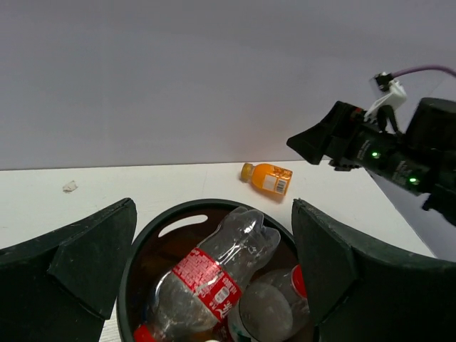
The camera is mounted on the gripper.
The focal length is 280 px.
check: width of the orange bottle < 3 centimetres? No
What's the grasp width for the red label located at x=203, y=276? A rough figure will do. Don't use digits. Three centimetres
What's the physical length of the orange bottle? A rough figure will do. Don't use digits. Eleven centimetres
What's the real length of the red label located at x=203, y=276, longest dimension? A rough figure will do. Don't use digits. Six centimetres
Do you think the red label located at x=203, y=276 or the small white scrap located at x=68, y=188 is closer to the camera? The red label
